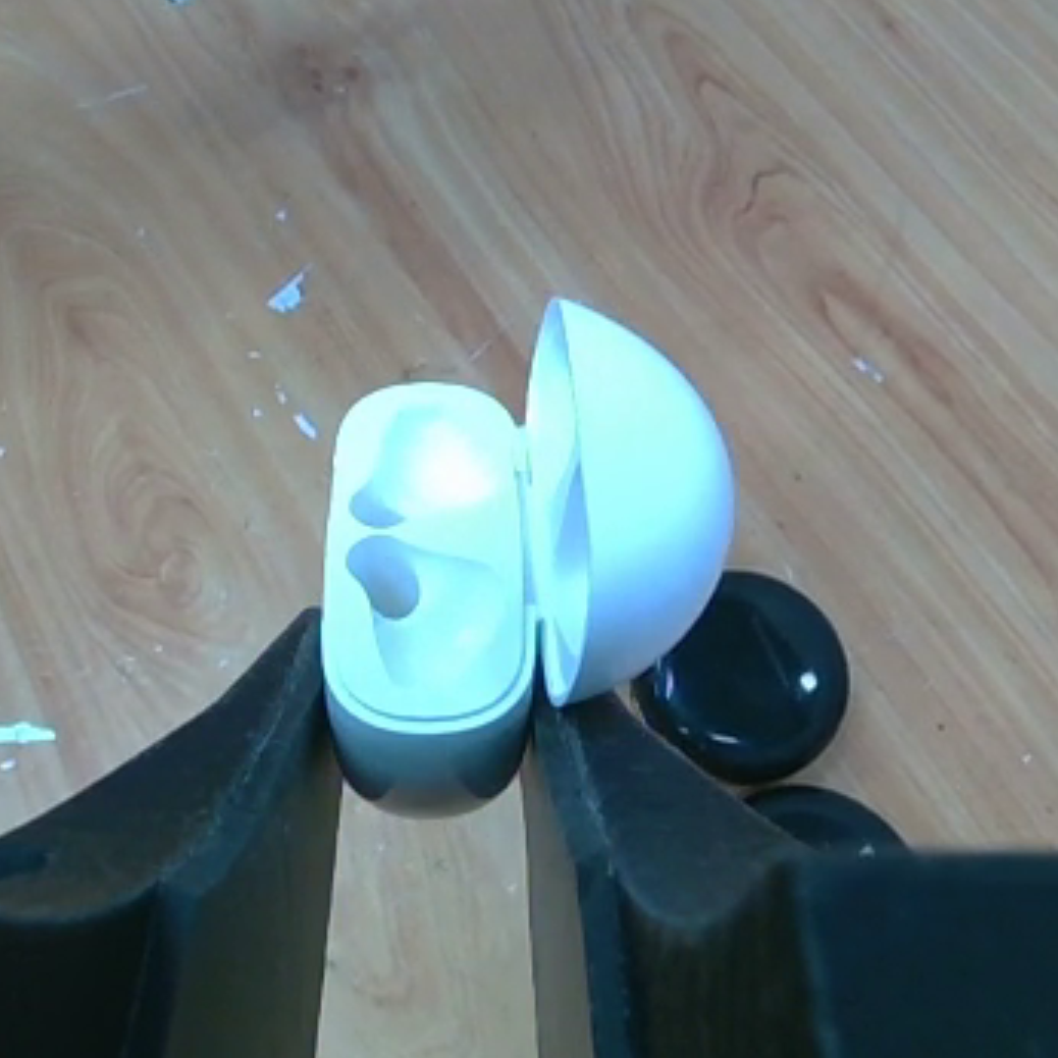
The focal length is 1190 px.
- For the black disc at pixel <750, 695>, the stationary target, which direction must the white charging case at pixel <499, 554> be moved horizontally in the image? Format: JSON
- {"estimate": "right"}
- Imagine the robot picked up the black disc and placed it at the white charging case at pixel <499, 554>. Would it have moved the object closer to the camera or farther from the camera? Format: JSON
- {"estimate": "closer"}
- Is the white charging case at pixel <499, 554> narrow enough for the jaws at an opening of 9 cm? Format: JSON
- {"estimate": true}
